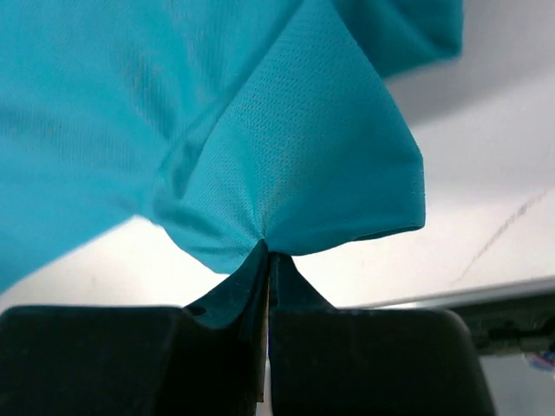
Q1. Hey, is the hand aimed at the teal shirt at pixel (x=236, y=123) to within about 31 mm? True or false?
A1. False

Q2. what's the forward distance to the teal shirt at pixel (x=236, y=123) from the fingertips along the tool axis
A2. 3.1 cm

